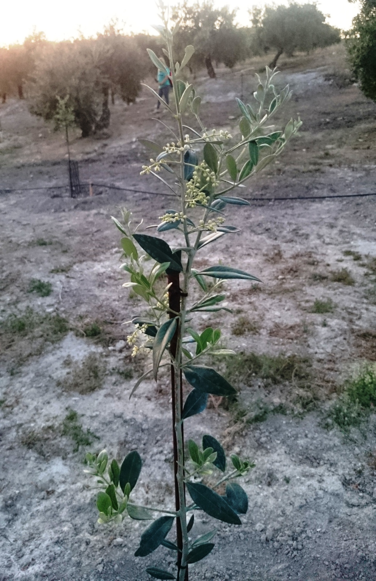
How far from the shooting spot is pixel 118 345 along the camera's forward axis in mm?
4363

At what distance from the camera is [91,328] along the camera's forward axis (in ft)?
14.9

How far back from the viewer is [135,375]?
12.9ft

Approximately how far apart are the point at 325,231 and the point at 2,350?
4.59m

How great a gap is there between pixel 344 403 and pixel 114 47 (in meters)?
14.5

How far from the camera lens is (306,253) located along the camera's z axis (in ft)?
19.5

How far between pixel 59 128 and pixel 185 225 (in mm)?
12335

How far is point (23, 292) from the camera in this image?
5.31 meters

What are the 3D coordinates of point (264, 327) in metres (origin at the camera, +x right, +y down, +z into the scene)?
(0.76, 0.37, 4.50)

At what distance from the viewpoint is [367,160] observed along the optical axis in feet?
29.6

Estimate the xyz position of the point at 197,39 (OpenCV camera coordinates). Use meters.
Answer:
(0.38, -9.44, 17.00)

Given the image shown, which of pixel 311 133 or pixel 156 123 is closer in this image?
pixel 311 133

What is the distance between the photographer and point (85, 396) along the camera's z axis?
3727 millimetres

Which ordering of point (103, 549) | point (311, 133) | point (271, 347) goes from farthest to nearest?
point (311, 133), point (271, 347), point (103, 549)

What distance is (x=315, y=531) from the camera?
2568 millimetres

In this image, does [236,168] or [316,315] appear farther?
[316,315]

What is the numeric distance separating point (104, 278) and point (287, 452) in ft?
10.9

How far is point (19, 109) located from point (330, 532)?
2041cm

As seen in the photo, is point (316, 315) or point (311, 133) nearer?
point (316, 315)

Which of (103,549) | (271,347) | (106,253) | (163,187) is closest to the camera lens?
(103,549)

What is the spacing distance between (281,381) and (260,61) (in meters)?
19.9

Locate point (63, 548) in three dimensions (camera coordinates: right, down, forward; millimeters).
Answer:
(-695, 1439, 2529)

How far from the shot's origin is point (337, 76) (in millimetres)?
14680
